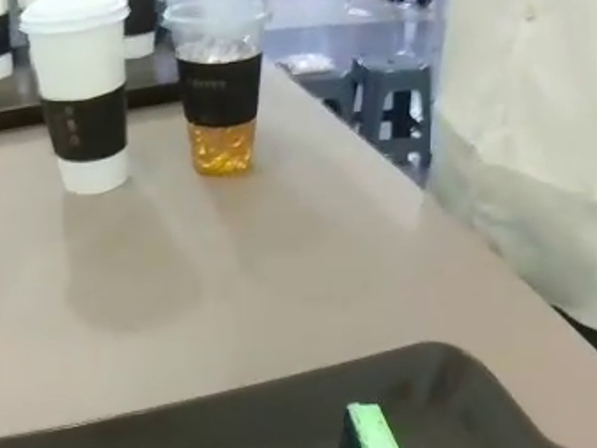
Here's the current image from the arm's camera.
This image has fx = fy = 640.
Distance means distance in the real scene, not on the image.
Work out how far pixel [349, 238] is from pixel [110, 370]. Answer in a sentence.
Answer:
The Euclidean distance from pixel [349, 238] to pixel [110, 370] measures 8.3 inches.
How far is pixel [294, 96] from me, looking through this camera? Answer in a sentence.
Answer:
In this image, the depth of pixel [294, 96] is roughly 29.8 inches.
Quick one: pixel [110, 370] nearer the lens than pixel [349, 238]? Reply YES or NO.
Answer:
YES
